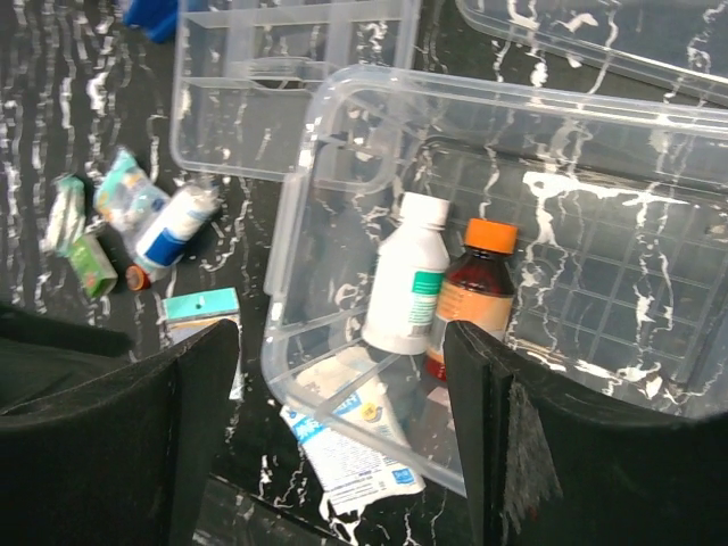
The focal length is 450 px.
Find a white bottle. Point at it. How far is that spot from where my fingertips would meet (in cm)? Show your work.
Where the fingertips would meet: at (340, 327), depth ≈ 14.9 cm
White bottle: at (413, 264), depth ≈ 27.0 cm
Ahead = object depth − fingertip depth = 27.0 − 14.9 = 12.1 cm
Right of the fingertips ≈ 3.7 cm
Down from the fingertips ≈ -2.4 cm
Straight-line distance = √(ahead² + right² + down²) = √(12.1² + 3.7² + (-2.4)²) = 12.9 cm
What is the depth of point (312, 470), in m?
0.377
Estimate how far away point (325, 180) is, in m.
0.224
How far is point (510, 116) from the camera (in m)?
0.189
